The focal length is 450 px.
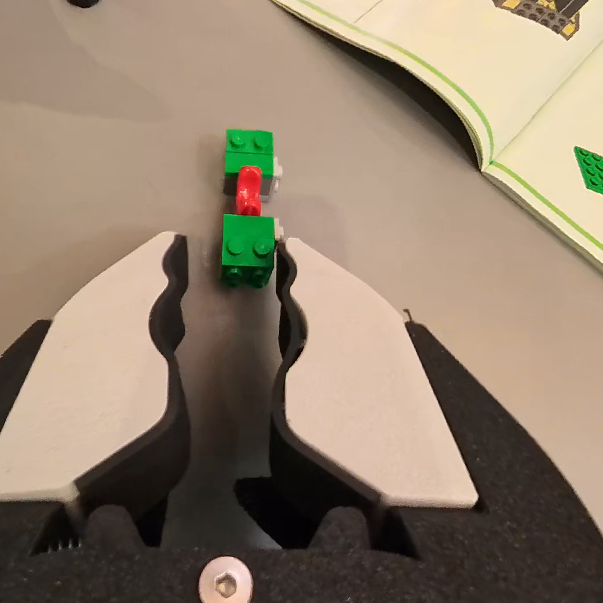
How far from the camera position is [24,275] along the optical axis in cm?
13.8

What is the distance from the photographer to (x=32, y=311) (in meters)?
0.136

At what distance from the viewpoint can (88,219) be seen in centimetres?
14.7

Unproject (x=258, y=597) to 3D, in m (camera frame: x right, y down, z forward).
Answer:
(-0.005, 0.032, 0.051)

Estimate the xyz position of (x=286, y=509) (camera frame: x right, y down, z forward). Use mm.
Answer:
(-6, 62, 142)

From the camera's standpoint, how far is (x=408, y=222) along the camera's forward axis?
174mm

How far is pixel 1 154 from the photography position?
0.473 feet

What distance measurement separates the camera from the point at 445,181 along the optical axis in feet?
0.596

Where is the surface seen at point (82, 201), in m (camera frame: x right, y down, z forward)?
(-0.078, -0.035, 0.148)

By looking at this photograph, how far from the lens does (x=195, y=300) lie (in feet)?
0.490

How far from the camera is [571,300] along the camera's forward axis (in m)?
0.181

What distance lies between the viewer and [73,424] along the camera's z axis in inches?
2.67

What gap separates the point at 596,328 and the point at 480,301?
0.140 feet
